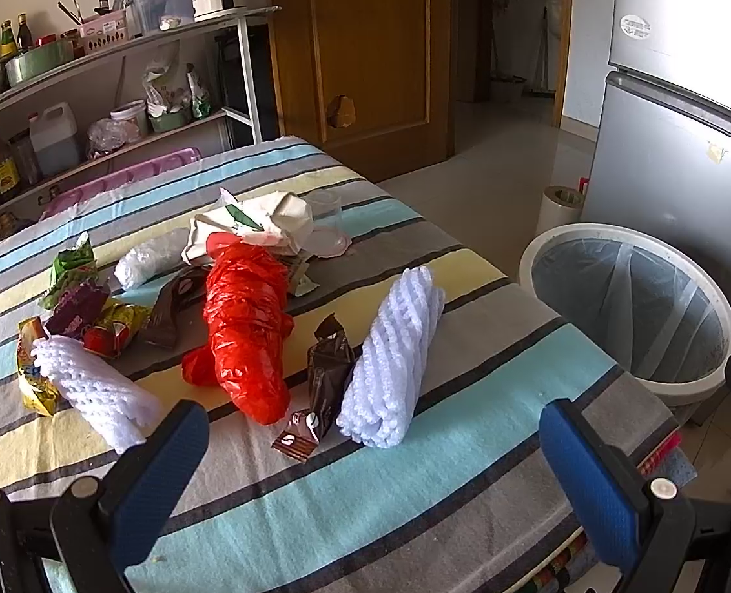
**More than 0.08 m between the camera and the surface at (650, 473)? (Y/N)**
Y

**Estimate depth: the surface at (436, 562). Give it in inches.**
~5.3 in

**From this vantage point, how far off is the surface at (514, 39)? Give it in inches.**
~103.5 in

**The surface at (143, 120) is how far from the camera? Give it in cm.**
~105.2 cm

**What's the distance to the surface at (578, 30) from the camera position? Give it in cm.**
~172.4 cm

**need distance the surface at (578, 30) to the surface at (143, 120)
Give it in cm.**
~234.3 cm

